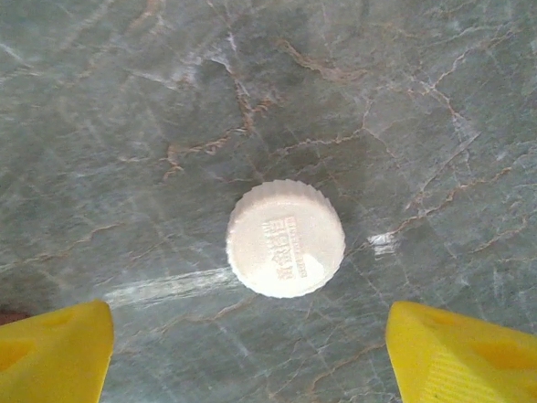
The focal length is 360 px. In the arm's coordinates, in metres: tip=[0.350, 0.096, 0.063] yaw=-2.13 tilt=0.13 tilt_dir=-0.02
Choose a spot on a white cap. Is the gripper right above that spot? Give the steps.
White cap: at (286, 237)
Where the gripper would land: (256, 255)
Error right in the image: about 0.010 m
Error up in the image: about 0.008 m
Image right, in the arm's axes = (cos(yaw), sin(yaw)) = (cos(-2.13), sin(-2.13)) = (-0.531, -0.848)
Image up, in the arm's axes = (-sin(yaw), cos(yaw)) = (0.848, -0.531)
Move = error right * image right + error up * image up = 0.010 * (-0.531, -0.848) + 0.008 * (0.848, -0.531) = (0.001, -0.013) m
New position = tip + move = (0.350, 0.096) + (0.001, -0.013) = (0.351, 0.083) m
Length of the move = sqrt(0.001^2 + (-0.013)^2) = 0.013 m
Lined up (within 0.02 m)? 0.013 < 0.02, so yes
